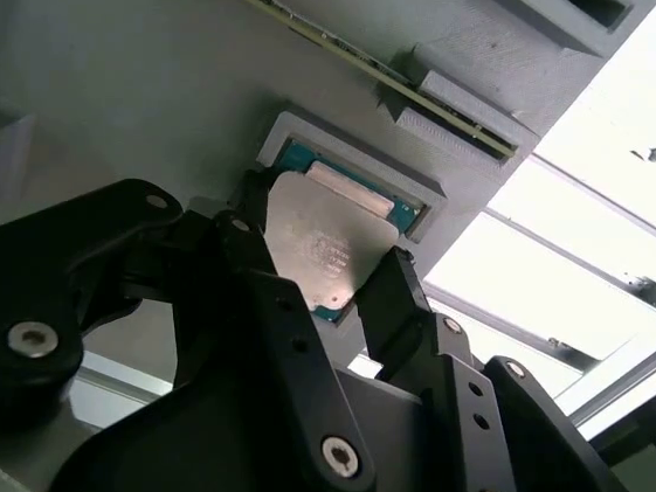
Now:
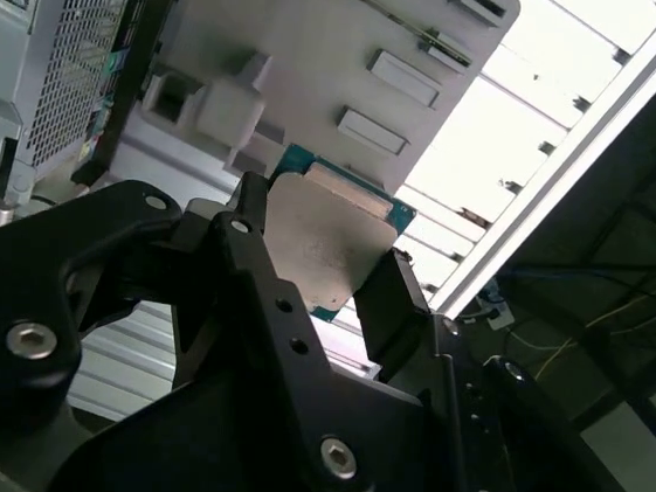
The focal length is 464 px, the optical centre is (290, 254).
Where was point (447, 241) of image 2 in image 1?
hidden
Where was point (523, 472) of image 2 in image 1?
on the gripper
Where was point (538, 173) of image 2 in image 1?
[634, 340]
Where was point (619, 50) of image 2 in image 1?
out of view
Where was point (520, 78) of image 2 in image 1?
[623, 164]
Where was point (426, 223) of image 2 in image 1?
hidden
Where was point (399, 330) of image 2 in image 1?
on the gripper
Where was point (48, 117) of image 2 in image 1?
out of view
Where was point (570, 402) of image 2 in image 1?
hidden
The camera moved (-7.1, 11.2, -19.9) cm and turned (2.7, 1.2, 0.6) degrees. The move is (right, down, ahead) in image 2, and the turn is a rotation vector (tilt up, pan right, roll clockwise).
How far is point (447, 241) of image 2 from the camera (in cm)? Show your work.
In image 1: hidden, so can't triangulate
Estimated depth ≈ 42.5 cm
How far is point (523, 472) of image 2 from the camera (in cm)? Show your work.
In image 1: it moves with the camera, so can't triangulate
Estimated depth ≈ 9.6 cm
